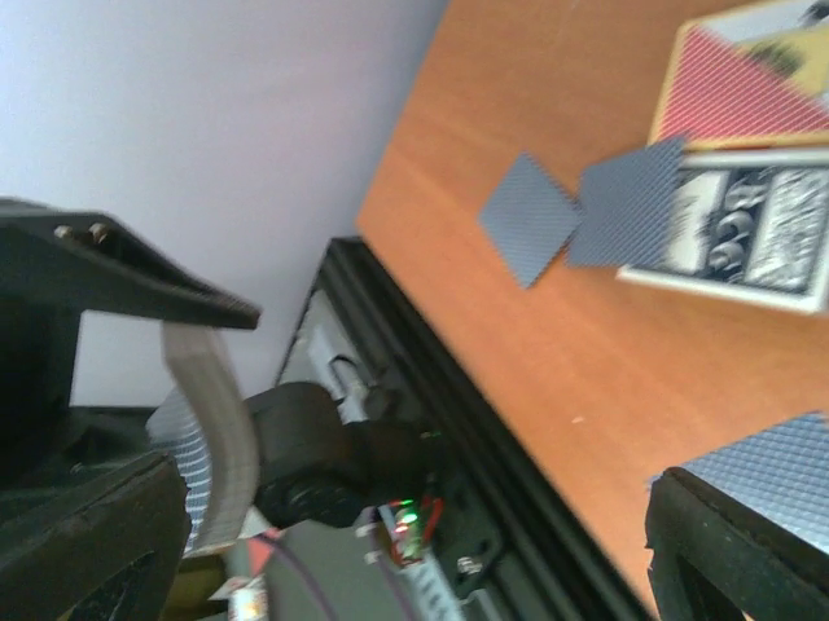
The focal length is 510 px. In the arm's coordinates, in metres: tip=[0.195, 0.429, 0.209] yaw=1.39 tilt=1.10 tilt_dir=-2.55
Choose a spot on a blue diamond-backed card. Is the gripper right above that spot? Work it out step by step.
Blue diamond-backed card: pixel (527, 216)
Going straight down, the gripper lands at: (812, 461)
Error right in the picture ~ -0.139 m
Error up in the picture ~ 0.155 m
Picture right, in the arm's axes = (cos(yaw), sin(yaw)) = (cos(1.39), sin(1.39)) = (0.180, 0.984)
Picture up, in the arm's axes = (-sin(yaw), cos(yaw)) = (-0.984, 0.180)
Move = error right * picture right + error up * picture up = -0.139 * (0.180, 0.984) + 0.155 * (-0.984, 0.180) = (-0.178, -0.109) m
Goal = tip + move = (0.195, 0.429) + (-0.178, -0.109) = (0.017, 0.320) m
Length of the move = sqrt((-0.178)**2 + (-0.109)**2) = 0.209 m
Lined up (within 0.02 m)? 0.209 >= 0.02, so no
